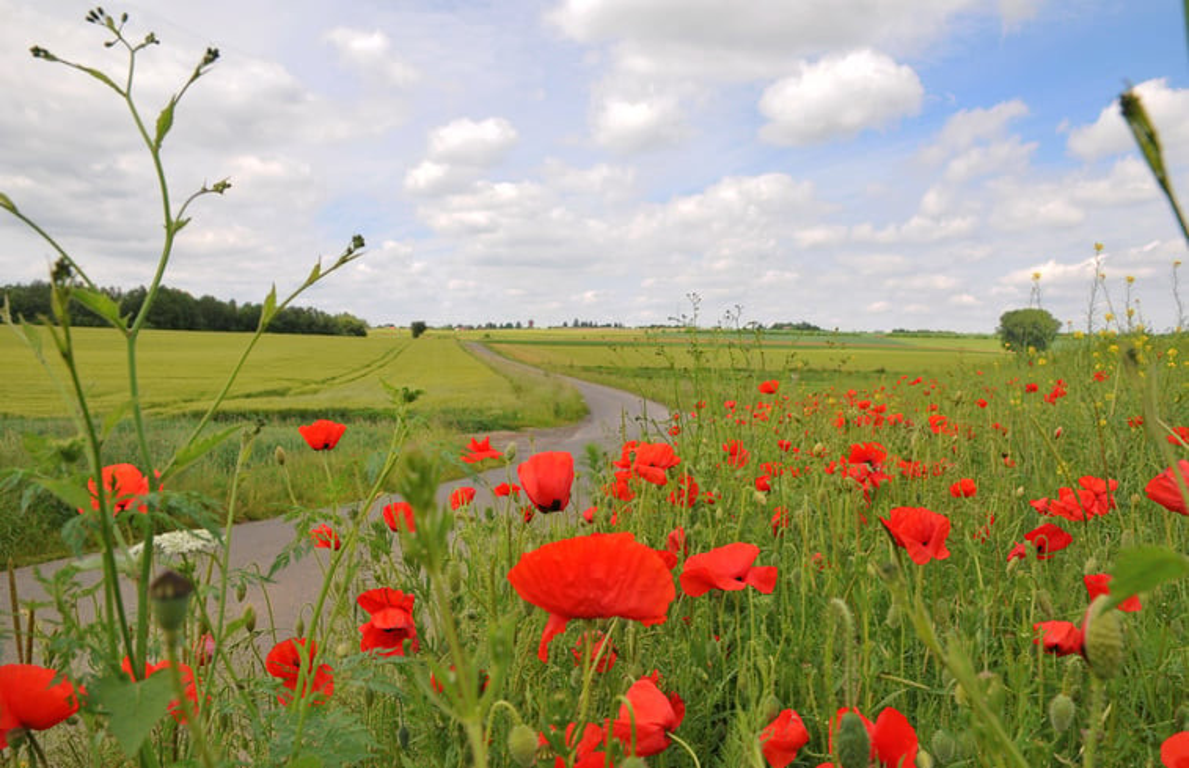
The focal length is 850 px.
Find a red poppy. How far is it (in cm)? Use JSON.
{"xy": [592, 581], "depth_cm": 34.1}
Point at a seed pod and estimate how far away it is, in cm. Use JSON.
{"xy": [1103, 640], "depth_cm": 25.7}
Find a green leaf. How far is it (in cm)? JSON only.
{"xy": [132, 707], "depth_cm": 29.6}
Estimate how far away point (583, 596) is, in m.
0.34
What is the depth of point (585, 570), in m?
0.34
